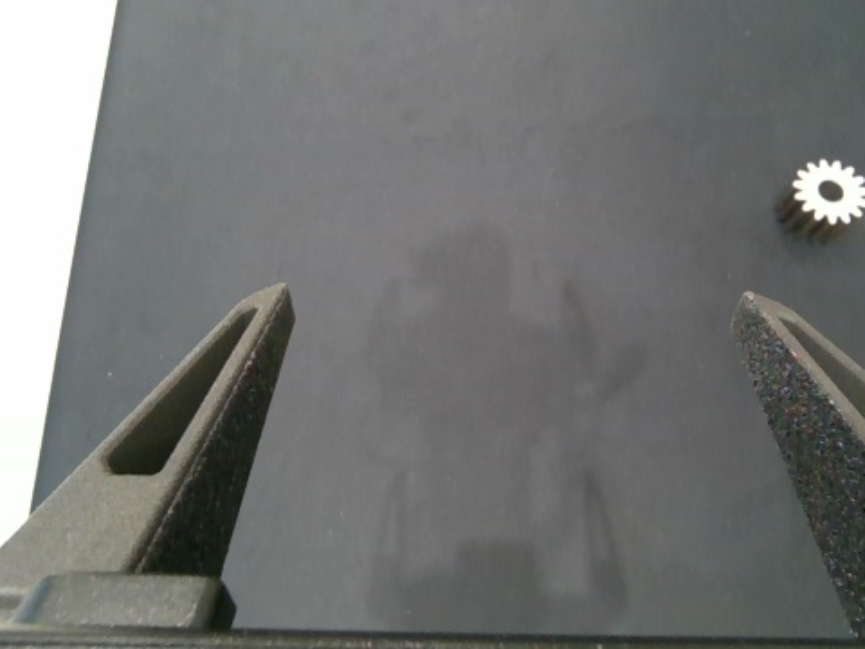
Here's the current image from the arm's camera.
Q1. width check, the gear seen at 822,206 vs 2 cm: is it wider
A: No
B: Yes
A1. B

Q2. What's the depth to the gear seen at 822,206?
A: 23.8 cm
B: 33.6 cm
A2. B

